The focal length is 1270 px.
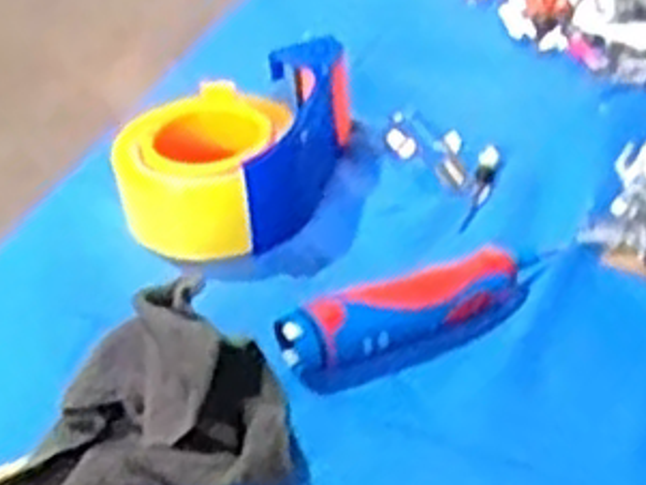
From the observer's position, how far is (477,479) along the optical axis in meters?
0.546

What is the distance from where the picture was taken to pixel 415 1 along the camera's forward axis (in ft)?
3.019

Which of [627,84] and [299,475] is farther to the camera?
[627,84]

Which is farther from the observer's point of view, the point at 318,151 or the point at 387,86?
the point at 387,86

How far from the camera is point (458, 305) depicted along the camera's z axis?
629mm

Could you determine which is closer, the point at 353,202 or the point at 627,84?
the point at 353,202

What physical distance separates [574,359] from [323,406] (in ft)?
0.400

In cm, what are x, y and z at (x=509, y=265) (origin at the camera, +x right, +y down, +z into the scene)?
(9.3, 1.1, 64.1)

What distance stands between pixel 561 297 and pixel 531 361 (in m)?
0.052

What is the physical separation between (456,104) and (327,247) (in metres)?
0.160

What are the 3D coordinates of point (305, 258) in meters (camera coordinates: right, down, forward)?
(-0.009, 0.009, 0.690)

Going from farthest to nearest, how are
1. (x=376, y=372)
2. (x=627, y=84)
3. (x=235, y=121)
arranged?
(x=627, y=84)
(x=235, y=121)
(x=376, y=372)

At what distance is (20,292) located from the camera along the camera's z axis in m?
0.648

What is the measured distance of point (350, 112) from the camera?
77.4 centimetres

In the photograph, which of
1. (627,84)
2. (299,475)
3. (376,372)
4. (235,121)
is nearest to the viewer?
(299,475)

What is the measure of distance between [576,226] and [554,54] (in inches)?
7.83

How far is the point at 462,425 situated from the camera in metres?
0.573

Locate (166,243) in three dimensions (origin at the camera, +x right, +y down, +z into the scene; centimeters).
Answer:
(-8.3, 0.1, 66.8)

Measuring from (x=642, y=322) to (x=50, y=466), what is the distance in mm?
293

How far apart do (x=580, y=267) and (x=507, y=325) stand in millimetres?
63

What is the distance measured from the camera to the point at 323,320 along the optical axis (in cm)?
60.7

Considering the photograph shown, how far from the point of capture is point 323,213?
0.722 metres

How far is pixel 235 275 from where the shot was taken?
680mm
